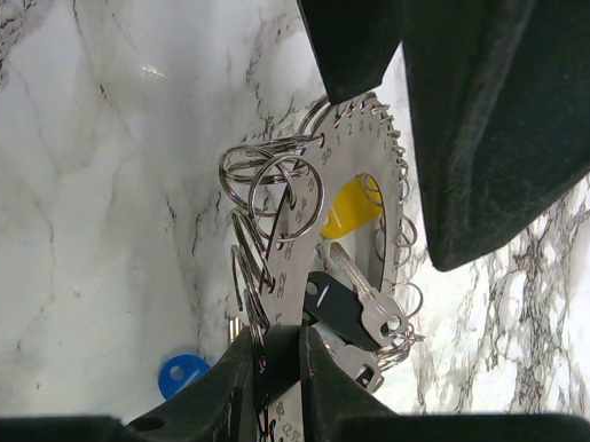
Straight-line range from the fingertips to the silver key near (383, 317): 7.3 cm.
